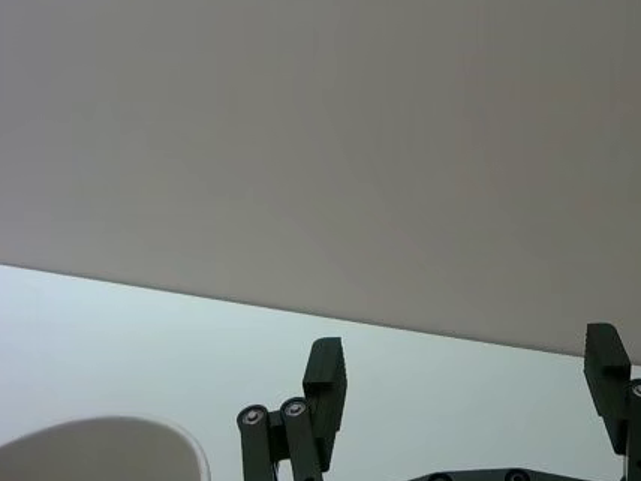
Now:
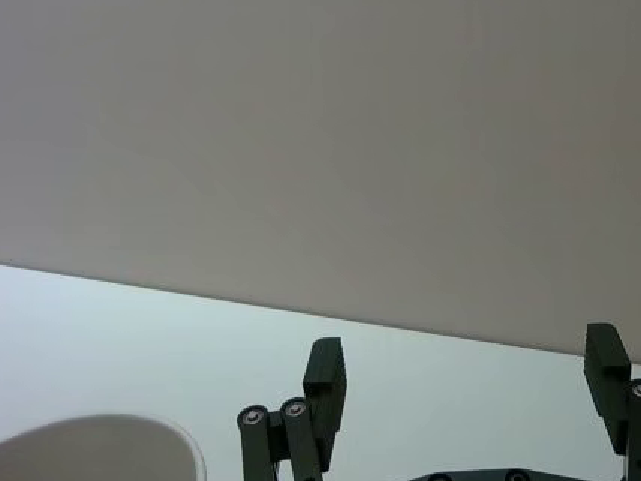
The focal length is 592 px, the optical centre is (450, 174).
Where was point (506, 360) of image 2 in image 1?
[506, 361]
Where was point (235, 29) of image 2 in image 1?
[236, 29]
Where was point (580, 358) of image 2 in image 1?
[580, 359]
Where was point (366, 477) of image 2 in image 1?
[364, 477]
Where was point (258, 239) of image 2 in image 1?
[258, 239]
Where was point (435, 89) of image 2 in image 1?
[435, 89]
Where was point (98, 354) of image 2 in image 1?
[97, 354]
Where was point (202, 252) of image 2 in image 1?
[202, 252]
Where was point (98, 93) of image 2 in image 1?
[97, 93]
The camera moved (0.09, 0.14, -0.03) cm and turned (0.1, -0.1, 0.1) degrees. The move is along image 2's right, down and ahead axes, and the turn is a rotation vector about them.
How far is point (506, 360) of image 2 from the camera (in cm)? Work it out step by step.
Match in image 1: (506, 361)
Lens distortion: small
Corrected for the turn = (506, 361) rotated by (-0.1, 0.1, -0.1) degrees = (507, 362)
Disparity in y = 362 - 360 = 2 px, too small to triangulate
Depth by eye: about 43.4 cm
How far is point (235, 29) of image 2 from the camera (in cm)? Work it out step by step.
Match in image 1: (236, 29)
Lens distortion: small
Corrected for the turn = (236, 29) rotated by (-0.1, 0.1, -0.1) degrees = (237, 31)
Disparity in x = 237 - 235 = 2 px, too small to triangulate
Depth by eye: about 41.6 cm
